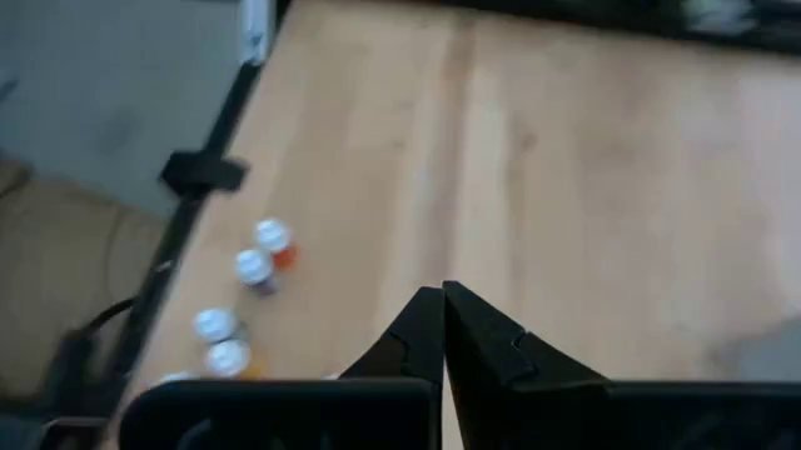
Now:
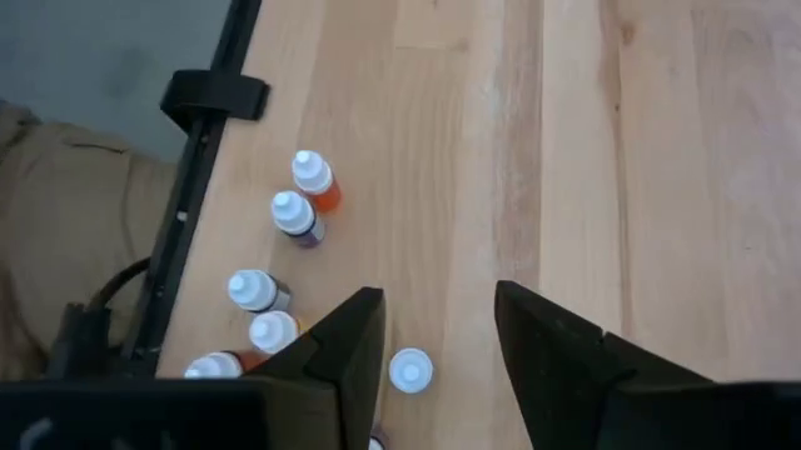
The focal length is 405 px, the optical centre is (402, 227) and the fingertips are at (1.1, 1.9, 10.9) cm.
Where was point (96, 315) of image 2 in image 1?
[84, 343]
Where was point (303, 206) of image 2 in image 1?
[263, 262]
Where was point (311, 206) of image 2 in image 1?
[270, 262]
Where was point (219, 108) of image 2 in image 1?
[205, 182]
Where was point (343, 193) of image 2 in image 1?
[298, 252]
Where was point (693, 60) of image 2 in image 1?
[575, 166]
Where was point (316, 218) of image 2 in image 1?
[273, 272]
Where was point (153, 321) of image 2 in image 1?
[131, 351]
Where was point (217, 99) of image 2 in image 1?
[204, 175]
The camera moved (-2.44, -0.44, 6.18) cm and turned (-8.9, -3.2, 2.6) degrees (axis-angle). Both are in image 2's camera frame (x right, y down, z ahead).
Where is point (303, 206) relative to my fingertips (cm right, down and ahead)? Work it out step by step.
In image 1: (263, 262)
Lens distortion: small
Corrected for the turn = (263, 262) rotated by (8.9, 3.2, -2.6) degrees = (288, 205)
Parallax in x = 288 − 303 = -15 px
Pixels from centre = 288 − 402 = -114 px
Depth = (focal length × move right − pixels from centre × move ahead) / parallax = (405 × (-2.44) − (-114) × 6.18) / (-15) = (-988.2 − (-704.52)) / (-15) = -283.68 / (-15) = 18.9 cm
Right of the camera = (x − centre x) × depth / focal length = (303 − 402) × 18.9 / 405 = -4.6 cm
Down from the camera = (y − centre y) × depth / focal length = (206 − 227) × 18.9 / 405 = -1.0 cm
Offset = (right, down, depth) − fingertips = (-4.6, -1.0, 18.9) − (1.1, 1.9, 10.9) = (-5.7, -2.9, 8.0) cm
Between the fingers? no
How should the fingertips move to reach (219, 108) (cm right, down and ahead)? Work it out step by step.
In image 1: (205, 182)
Lens distortion: small, but there's too little parallax to triangulate reliably
Depth by eye ≈ 22.9 cm
Right of the camera = (x − centre x) × depth / focal length = (219 − 402) × 22.9 / 405 = -10.3 cm
Down from the camera = (y − centre y) × depth / focal length = (108 − 227) × 22.9 / 405 = -6.7 cm
Offset = (right, down, depth) − fingertips = (-10.3, -6.7, 22.9) − (1.1, 1.9, 10.9) = (-11.4, -8.6, 12.0) cm
Between the fingers? no
